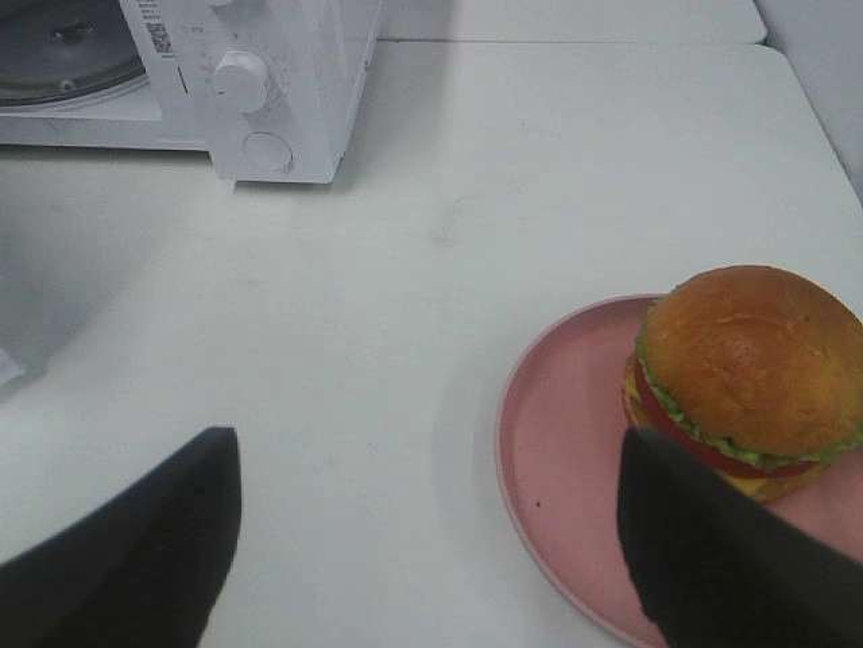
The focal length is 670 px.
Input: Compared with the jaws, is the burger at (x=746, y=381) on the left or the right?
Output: Right.
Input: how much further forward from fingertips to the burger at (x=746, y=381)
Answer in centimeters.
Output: About 16.9cm.
